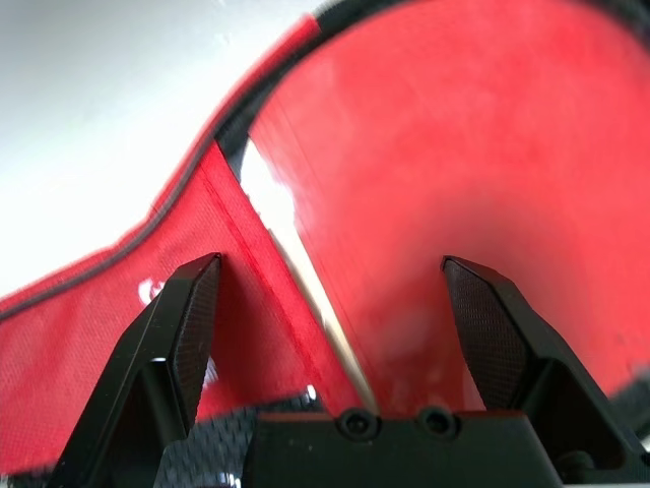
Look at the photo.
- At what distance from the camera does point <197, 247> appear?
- approx. 139 mm
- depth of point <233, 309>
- approx. 139 mm
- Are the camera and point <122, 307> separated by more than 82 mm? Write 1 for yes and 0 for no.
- 1
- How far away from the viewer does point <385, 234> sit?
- approx. 138 mm
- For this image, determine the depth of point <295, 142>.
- approx. 141 mm
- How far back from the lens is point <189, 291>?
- approx. 97 mm
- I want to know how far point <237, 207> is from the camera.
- approx. 140 mm
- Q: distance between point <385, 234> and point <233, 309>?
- approx. 59 mm
